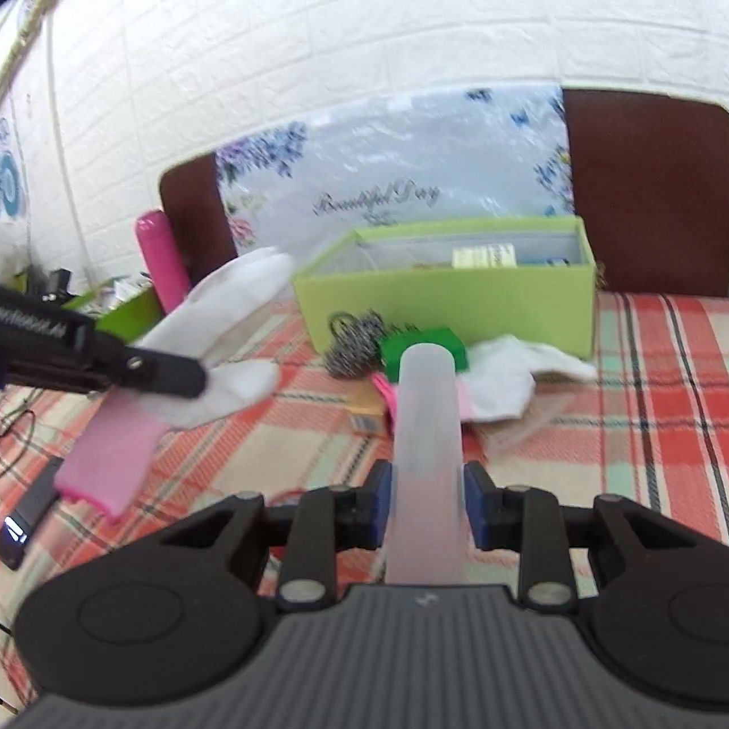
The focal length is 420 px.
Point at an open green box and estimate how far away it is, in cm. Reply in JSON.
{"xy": [447, 306], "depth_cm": 36.1}
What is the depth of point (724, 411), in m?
0.273
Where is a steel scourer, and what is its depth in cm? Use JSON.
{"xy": [356, 340], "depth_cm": 36.3}
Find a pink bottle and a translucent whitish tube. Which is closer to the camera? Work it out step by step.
Pink bottle: pixel (160, 261), depth ≈ 57.7 cm
Translucent whitish tube: pixel (427, 420), depth ≈ 14.9 cm
Compare the depths: 14.9 < 57.7
Closer to the camera: translucent whitish tube
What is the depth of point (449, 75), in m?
0.410
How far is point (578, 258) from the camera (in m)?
0.439
